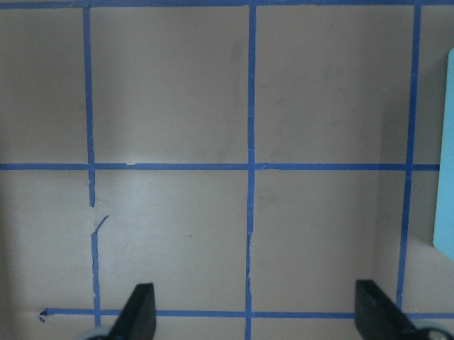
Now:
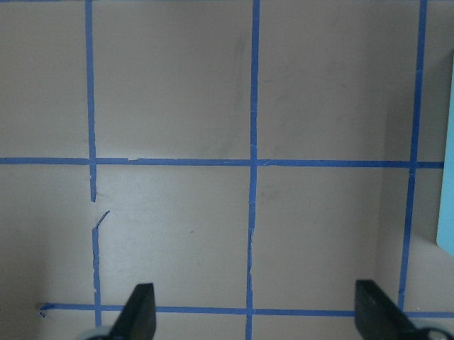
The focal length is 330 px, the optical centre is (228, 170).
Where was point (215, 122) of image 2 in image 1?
[213, 126]
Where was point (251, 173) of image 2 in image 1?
[249, 177]
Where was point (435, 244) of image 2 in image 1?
[432, 245]
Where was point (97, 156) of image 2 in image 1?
[96, 161]
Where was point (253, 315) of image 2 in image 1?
[252, 318]
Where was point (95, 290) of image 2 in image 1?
[94, 295]
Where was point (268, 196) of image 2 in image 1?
[266, 200]
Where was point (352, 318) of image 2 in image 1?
[352, 320]
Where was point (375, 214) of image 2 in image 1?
[372, 216]
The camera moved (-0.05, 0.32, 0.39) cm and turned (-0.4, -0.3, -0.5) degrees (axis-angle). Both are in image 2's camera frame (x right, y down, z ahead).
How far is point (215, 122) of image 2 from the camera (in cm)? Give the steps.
In image 1: (213, 126)
Lens distortion: small
Without the rotation = (213, 126) rotated by (0.4, 0.3, 0.5) degrees = (215, 124)
Shift in y = 124 - 122 = 2 px, too small to triangulate
Depth by eye: about 49.5 cm
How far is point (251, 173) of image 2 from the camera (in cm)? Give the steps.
In image 1: (249, 177)
Lens distortion: small
Without the rotation = (249, 177) rotated by (0.4, 0.3, 0.5) degrees = (251, 175)
Shift in y = 175 - 173 = 2 px, too small to triangulate
Depth by eye: about 50.3 cm
